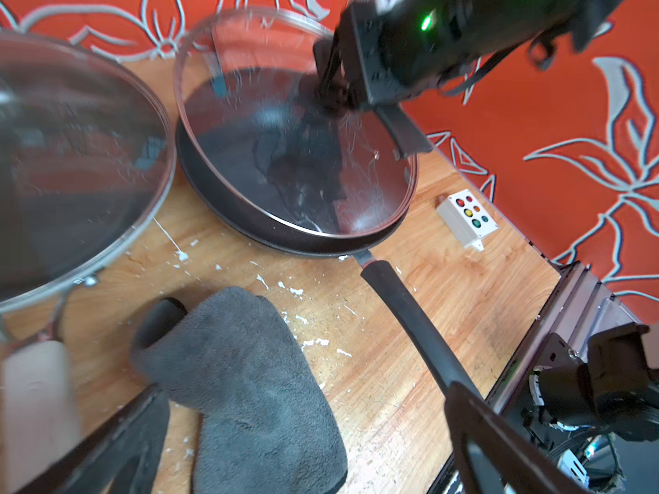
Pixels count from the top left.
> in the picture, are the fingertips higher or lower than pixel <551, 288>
In the picture, the fingertips appear lower than pixel <551, 288>.
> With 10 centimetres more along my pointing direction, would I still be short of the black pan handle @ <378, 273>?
Yes
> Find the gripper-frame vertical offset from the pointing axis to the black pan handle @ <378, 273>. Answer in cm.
Move the gripper 7.2 centimetres down.
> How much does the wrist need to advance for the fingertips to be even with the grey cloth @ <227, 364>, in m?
Around 0.096 metres forward.
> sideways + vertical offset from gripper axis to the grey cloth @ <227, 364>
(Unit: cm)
It's 6.3 centimetres to the left and 10.0 centimetres down in the gripper's frame.
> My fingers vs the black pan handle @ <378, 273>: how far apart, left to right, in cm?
7.7 centimetres to the right.
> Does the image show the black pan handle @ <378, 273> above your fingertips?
Yes.
